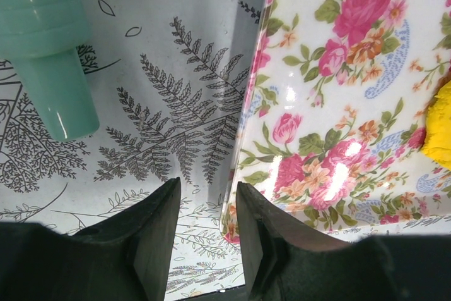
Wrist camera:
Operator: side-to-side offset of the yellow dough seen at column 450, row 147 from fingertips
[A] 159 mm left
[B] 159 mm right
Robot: B
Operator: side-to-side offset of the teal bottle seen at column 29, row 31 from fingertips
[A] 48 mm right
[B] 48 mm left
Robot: B
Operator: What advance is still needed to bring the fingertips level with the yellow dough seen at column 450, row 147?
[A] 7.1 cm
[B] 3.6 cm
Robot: B
